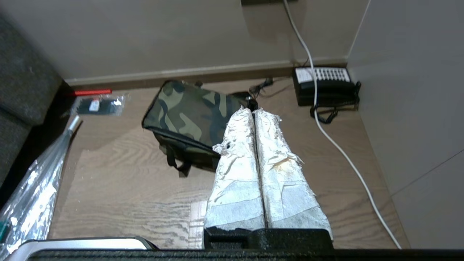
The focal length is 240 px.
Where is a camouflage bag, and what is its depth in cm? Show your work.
Pixel: (190, 111)
Edges: (169, 165), (205, 89)
Apparent span = √((205 - 169)² + (165 - 89)²) = 84 px
Physical span ≈ 25.5 cm
Depth = focal length × physical span / apparent span = 240 × 25.5 / 84 = 72.9 cm
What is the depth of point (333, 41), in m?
0.840
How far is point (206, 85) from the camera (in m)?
0.979
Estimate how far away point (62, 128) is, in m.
0.925
